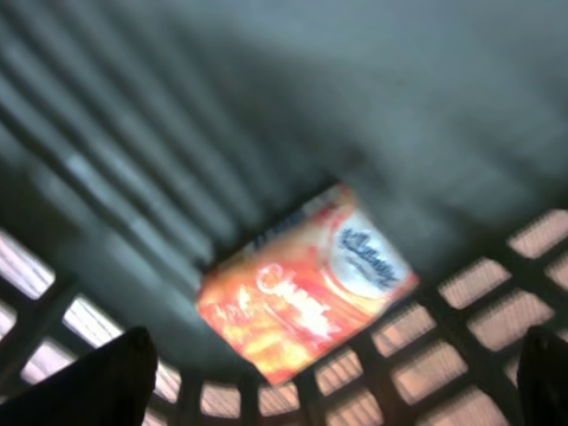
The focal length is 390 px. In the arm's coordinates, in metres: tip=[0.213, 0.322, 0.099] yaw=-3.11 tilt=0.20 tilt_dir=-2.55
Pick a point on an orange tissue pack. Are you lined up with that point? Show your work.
Orange tissue pack: at (301, 290)
Where the gripper would land: (291, 254)
Error right in the image ≈ 0.003 m
Error up in the image ≈ -0.014 m
Image right, in the arm's axes = (cos(yaw), sin(yaw)) = (cos(-3.11), sin(-3.11)) = (-1.000, -0.032)
Image up, in the arm's axes = (-sin(yaw), cos(yaw)) = (0.032, -1.000)
Move = error right × image right + error up × image up = 0.003 × (-1.000, -0.032) + (-0.014) × (0.032, -1.000) = (-0.003, 0.014) m
Target = tip + move = (0.213, 0.322) + (-0.003, 0.014) = (0.210, 0.336) m
Length of the move = √((-0.003)² + 0.014²) = 0.014 m
Lined up (within 0.02 m)? 0.014 < 0.02, so yes
